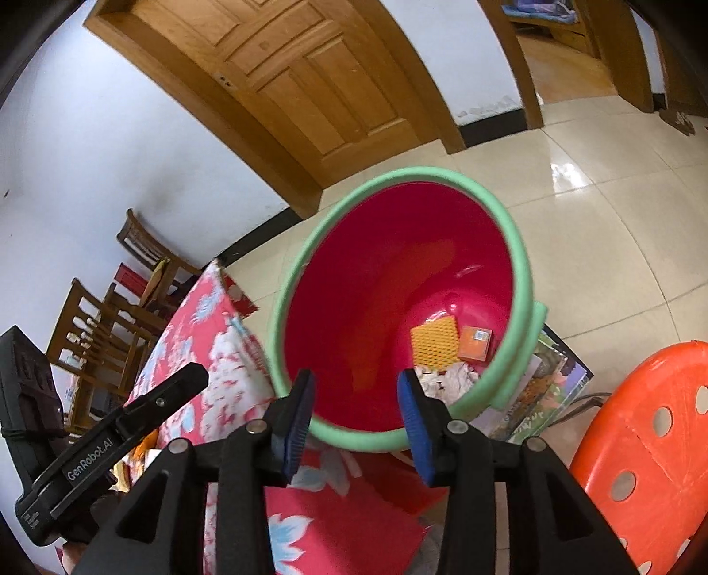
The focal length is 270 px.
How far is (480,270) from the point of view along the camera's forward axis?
1.076 feet

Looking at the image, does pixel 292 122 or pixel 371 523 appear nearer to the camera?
pixel 371 523

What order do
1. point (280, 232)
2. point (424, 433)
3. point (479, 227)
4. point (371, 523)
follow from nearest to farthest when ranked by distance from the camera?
point (424, 433) < point (371, 523) < point (479, 227) < point (280, 232)

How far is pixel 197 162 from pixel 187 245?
74.6 cm

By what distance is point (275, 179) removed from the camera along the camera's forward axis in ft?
4.17

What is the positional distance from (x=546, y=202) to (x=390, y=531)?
987 millimetres

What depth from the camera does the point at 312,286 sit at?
12.12 inches

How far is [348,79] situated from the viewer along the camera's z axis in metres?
0.96

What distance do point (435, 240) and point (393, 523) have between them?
29.4cm

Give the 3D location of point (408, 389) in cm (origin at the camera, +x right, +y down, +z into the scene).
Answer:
(2.1, 3.3, 10.3)

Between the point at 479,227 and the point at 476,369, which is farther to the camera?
the point at 476,369

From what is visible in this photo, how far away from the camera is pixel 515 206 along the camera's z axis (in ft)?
2.54

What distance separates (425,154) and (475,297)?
3.683 ft

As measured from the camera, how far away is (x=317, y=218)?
1440mm

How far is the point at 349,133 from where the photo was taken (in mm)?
1236

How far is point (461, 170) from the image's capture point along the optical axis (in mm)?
996

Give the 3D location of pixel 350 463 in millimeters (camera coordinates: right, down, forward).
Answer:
(-4, 140, 214)

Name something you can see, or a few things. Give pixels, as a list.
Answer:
- orange mesh (434,343)
- orange stool (654,447)
